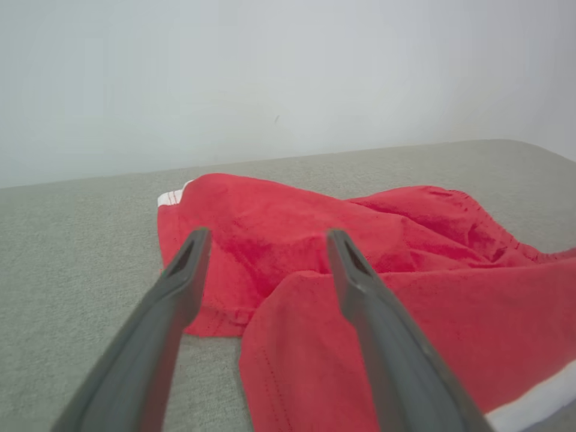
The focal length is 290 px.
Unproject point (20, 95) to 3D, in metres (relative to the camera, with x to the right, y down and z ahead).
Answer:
(-0.389, -0.179, 0.379)

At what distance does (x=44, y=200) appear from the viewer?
0.899 feet

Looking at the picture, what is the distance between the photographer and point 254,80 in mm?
508

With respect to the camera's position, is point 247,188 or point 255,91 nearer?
point 247,188

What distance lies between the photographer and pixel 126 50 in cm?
41.0

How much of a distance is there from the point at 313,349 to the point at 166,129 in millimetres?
466

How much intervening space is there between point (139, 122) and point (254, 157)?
0.719ft

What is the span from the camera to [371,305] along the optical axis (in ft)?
0.272

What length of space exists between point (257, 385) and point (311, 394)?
0.099ft

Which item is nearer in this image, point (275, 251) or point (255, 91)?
point (275, 251)

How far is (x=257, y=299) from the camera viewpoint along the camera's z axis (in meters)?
0.190

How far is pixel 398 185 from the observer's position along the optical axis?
372 millimetres

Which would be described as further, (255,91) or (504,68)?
(504,68)

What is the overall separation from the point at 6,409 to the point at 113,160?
43.5 centimetres

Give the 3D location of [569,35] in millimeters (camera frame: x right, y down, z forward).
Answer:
(677, -436, 741)

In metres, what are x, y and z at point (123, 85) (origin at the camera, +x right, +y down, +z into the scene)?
(-0.254, -0.204, 0.430)

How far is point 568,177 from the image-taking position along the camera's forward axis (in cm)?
49.0

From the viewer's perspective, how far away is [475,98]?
734mm

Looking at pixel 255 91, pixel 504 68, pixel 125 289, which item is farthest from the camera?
pixel 504 68

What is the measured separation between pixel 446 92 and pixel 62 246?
0.773 meters

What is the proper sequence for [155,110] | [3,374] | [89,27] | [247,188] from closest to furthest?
[3,374] → [247,188] → [89,27] → [155,110]

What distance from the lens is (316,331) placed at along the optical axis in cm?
14.4
